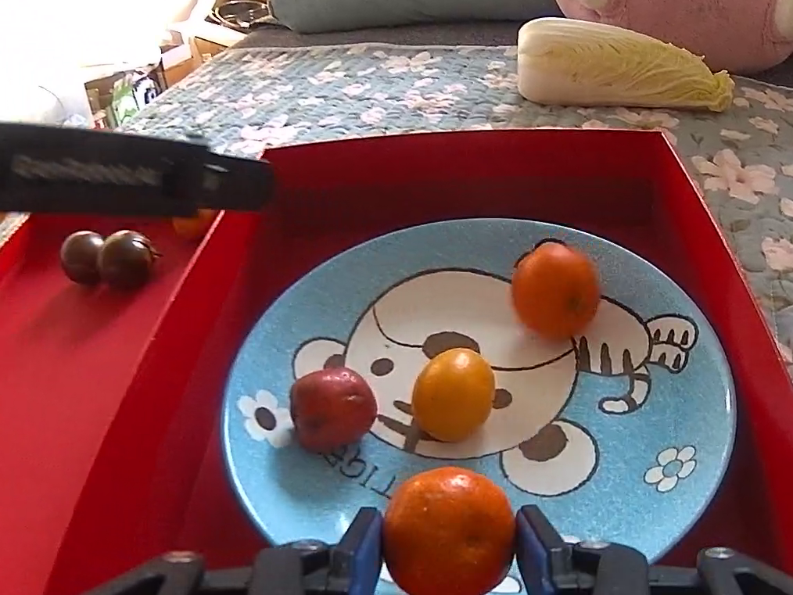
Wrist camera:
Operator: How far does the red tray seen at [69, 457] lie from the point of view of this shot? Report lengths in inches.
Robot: around 9.6 inches
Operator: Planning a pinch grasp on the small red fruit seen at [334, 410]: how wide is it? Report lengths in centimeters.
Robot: around 3.4 centimeters
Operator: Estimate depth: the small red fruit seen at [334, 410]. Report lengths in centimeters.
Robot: around 21.9 centimeters
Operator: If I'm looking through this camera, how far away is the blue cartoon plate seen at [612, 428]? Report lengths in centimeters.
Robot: around 23.0 centimeters
